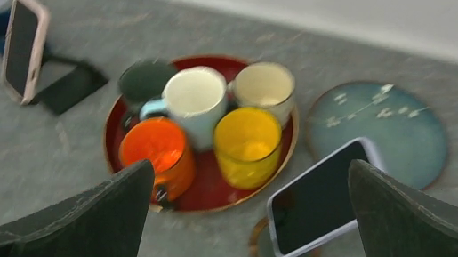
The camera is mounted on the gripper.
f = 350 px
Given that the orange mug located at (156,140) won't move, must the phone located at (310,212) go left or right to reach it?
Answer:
left
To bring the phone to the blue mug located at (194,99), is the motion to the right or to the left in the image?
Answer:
left
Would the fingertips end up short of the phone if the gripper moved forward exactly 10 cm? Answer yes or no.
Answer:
no
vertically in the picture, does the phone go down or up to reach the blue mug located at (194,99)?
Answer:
up
